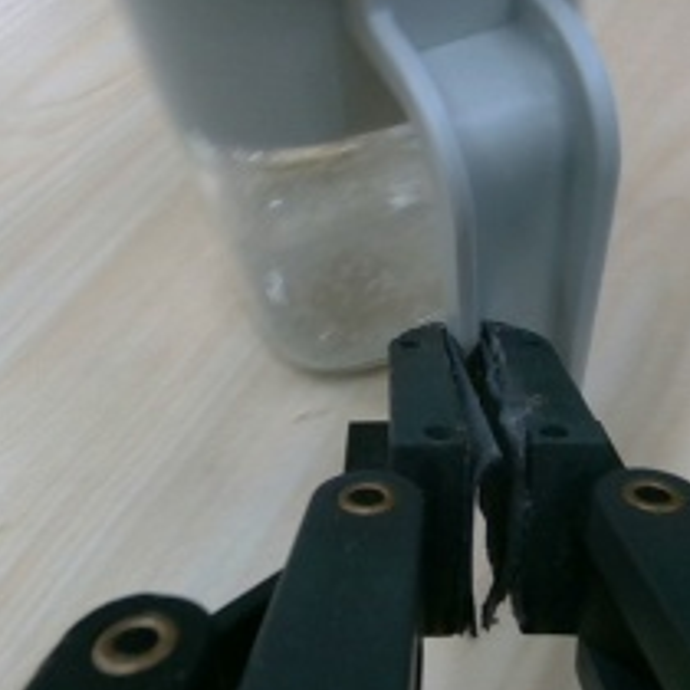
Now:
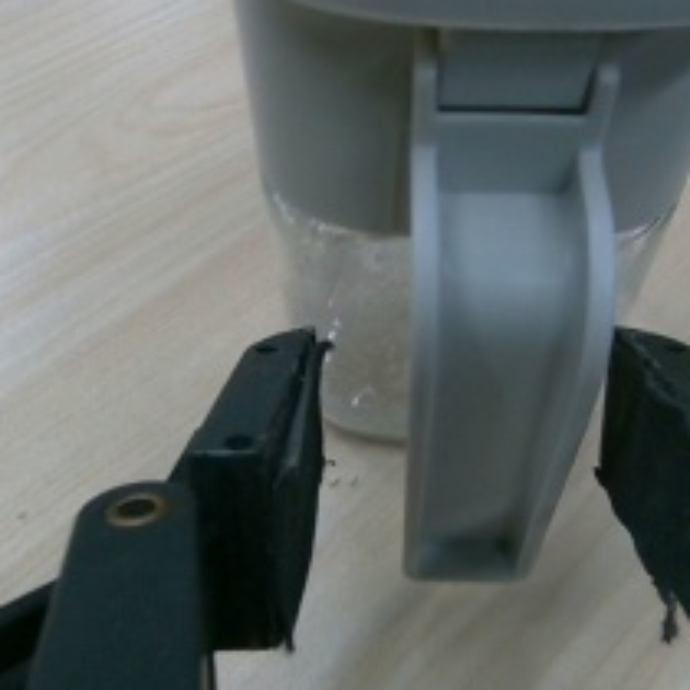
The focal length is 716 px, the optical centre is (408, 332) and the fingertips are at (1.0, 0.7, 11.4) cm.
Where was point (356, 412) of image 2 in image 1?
[323, 347]
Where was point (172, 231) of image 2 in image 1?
[81, 221]
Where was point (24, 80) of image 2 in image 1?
out of view
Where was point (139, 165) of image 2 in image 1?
[30, 166]
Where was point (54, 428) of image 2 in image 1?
[9, 439]
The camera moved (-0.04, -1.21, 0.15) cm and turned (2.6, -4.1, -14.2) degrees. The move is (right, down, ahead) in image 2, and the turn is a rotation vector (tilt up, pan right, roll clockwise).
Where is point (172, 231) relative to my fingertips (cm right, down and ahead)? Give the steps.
Match in image 1: (81, 221)
Lens distortion: small
Corrected for the turn = (81, 221) rotated by (-2.6, 4.1, 14.2) degrees = (174, 189)
Disparity in y = 189 - 231 = -42 px
Pixels from centre = 189 - 332 = -143 px
Depth = (focal length * move down - pixels from centre * move ahead) / disparity = (716 * (-1.21) - (-143) * 0.15) / (-42) = (-866.36 - (-21.45)) / (-42) = -844.91 / (-42) = 20.1 cm
Right of the camera = (x - centre x) * depth / focal length = (172 - 408) * 20.1 / 716 = -6.6 cm
Down from the camera = (y - centre y) * depth / focal length = (231 - 332) * 20.1 / 716 = -2.8 cm
From the fingertips = (right, down, depth) - fingertips = (-6.6, -2.8, 20.1) - (1.0, 0.7, 11.4) = (-7.6, -3.5, 8.7) cm
Is that point where the fingertips would close? no
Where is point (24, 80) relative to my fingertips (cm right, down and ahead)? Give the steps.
Match in image 1: out of view, so can't triangulate
Depth ≈ 24.3 cm
Right of the camera = (x - centre x) * depth / focal length = (24 - 408) * 24.3 / 716 = -13.0 cm
Down from the camera = (y - centre y) * depth / focal length = (80 - 332) * 24.3 / 716 = -8.6 cm
From the fingertips = (right, down, depth) - fingertips = (-13.0, -8.6, 24.3) - (1.0, 0.7, 11.4) = (-14.0, -9.3, 12.9) cm
Is that point where the fingertips would close? no
